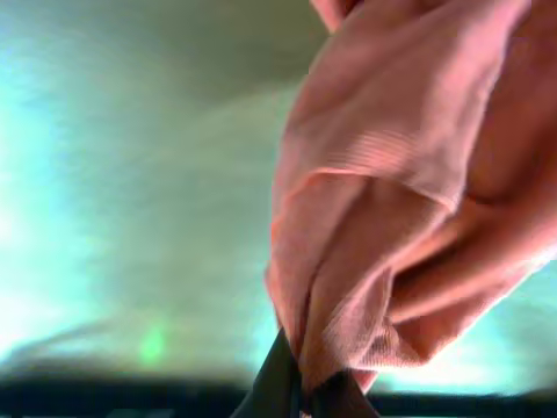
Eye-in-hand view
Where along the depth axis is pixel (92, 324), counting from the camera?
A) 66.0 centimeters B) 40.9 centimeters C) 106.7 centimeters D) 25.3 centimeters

D

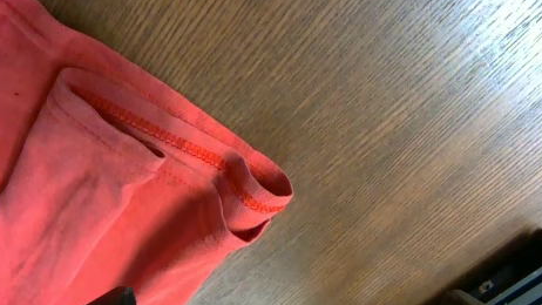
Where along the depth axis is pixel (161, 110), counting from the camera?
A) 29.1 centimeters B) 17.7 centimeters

B

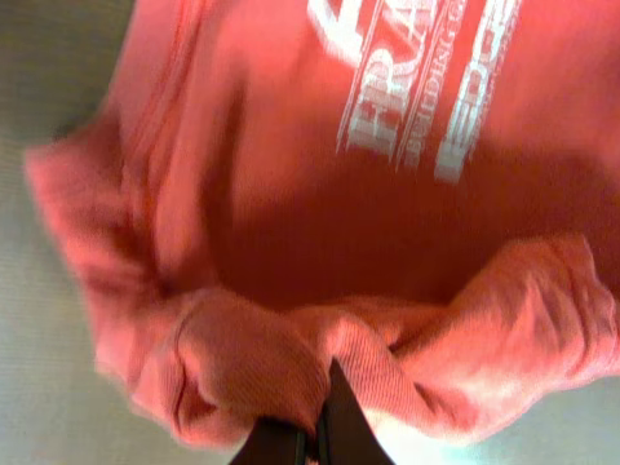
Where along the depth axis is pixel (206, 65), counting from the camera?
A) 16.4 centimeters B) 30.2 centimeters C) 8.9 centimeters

A

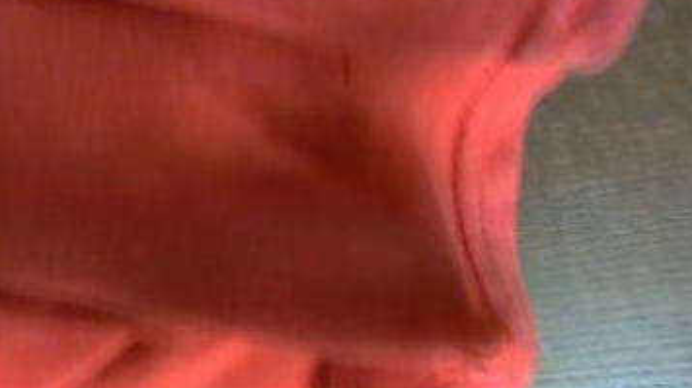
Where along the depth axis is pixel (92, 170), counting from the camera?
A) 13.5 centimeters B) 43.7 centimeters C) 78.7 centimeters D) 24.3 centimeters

A

